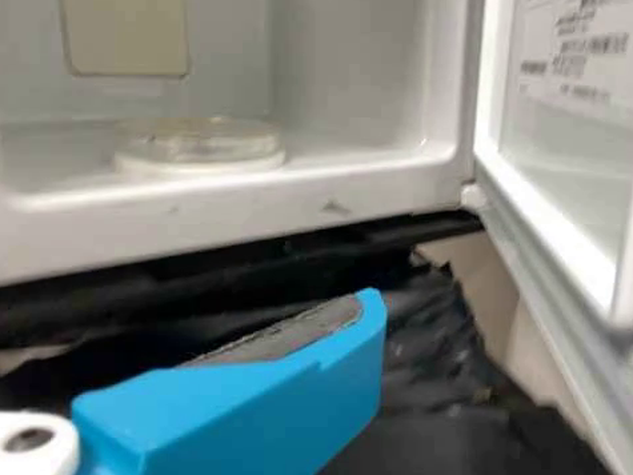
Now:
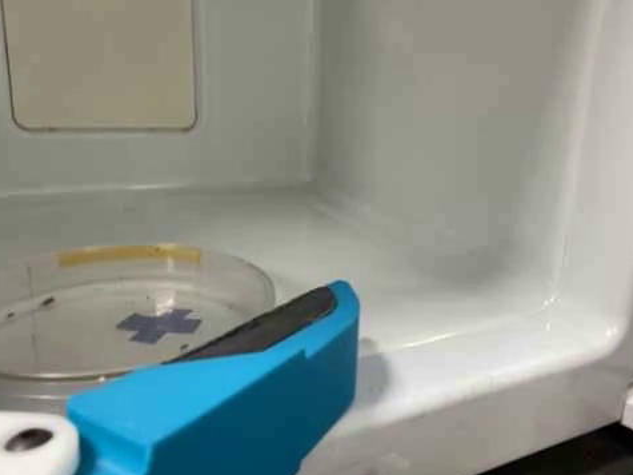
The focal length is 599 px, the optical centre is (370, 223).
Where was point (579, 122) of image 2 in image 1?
[428, 42]
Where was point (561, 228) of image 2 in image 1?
[424, 103]
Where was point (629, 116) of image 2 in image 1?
[450, 35]
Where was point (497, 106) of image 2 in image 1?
[387, 41]
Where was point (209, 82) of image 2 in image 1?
[199, 43]
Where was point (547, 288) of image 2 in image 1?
[419, 138]
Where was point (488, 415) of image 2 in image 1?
[388, 180]
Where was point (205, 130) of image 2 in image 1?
[196, 77]
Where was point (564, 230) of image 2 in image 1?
[425, 103]
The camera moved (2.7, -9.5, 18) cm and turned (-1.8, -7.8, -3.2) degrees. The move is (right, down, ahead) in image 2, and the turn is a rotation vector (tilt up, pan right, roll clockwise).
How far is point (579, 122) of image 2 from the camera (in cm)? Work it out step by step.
Match in image 1: (428, 42)
Lens distortion: small
With the camera's turn undone = (428, 42) rotated by (1.8, 7.8, 3.2) degrees = (524, 23)
Parallax in y = 23 - 122 = -99 px
Pixels from centre = 23 - 223 = -200 px
Depth = (focal length * move down - pixels from centre * move ahead) / parallax = (599 * (-9.5) - (-200) * 18) / (-99) = (-5690.5 - (-3600)) / (-99) = -2090.5 / (-99) = 21.1 cm
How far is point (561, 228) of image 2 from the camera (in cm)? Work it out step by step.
Match in image 1: (424, 103)
Lens distortion: small
With the camera's turn undone = (424, 103) rotated by (1.8, 7.8, 3.2) degrees = (516, 86)
Parallax in y = 86 - 228 = -142 px
Pixels from centre = 86 - 223 = -137 px
Depth = (focal length * move down - pixels from centre * move ahead) / parallax = (599 * (-9.5) - (-137) * 18) / (-142) = (-5690.5 - (-2466)) / (-142) = -3224.5 / (-142) = 22.7 cm
